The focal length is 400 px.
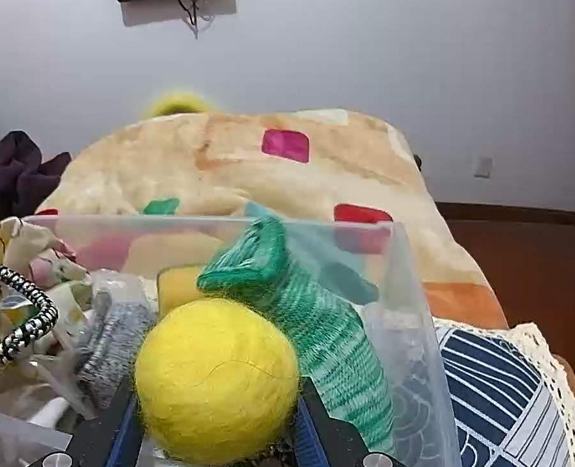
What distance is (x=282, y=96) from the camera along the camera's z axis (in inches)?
56.41

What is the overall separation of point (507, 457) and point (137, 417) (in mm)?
174

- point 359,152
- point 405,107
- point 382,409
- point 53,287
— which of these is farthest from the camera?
point 405,107

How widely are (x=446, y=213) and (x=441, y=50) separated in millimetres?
703

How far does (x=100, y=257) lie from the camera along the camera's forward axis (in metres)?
0.240

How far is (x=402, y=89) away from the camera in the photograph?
1.429 meters

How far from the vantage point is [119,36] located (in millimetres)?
1257

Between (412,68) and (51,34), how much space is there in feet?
4.521

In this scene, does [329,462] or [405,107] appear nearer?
[329,462]

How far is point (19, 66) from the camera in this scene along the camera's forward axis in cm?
124.5

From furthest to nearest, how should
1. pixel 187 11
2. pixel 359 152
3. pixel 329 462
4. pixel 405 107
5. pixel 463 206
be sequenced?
pixel 463 206 → pixel 405 107 → pixel 187 11 → pixel 359 152 → pixel 329 462

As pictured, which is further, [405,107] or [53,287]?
[405,107]

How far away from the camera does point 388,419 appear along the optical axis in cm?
12.0

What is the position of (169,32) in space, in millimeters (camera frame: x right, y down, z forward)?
(-387, -750, 1275)

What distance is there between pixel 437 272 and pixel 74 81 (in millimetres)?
1470

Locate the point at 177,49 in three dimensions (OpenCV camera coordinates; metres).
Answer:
(-0.368, -0.691, 1.310)

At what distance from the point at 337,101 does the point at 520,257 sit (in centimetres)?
97.0

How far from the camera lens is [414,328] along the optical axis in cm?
15.6

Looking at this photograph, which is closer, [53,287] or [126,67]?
[53,287]

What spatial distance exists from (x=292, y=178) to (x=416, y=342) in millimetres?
465

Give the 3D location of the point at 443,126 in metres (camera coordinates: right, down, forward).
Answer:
(0.648, -0.448, 1.505)

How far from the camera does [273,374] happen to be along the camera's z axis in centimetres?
9.3

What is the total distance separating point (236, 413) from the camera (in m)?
0.085
